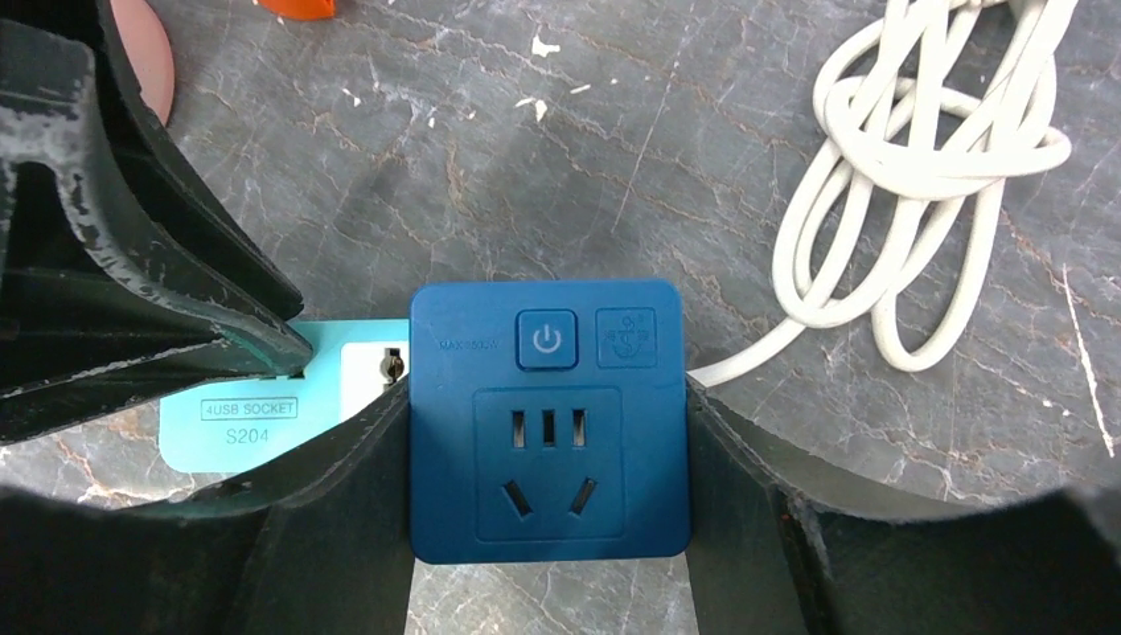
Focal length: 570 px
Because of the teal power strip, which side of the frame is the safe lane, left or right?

right

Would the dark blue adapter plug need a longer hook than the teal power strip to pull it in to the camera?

no

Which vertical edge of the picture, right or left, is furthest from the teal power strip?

right

